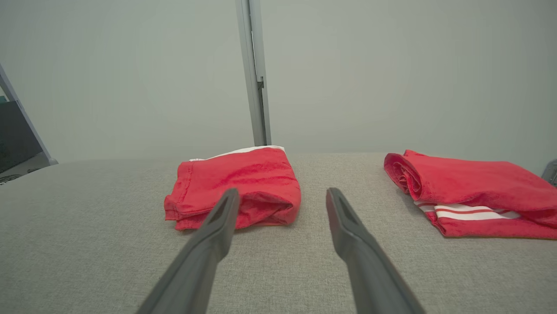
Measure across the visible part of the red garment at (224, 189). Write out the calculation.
Real size ≈ 16.8 cm
Edges: (170, 194), (298, 183)
Apparent size = √((298 - 170)² + (194 - 183)²) = 128 px
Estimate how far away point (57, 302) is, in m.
0.196
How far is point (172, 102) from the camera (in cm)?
78.8
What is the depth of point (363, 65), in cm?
64.6
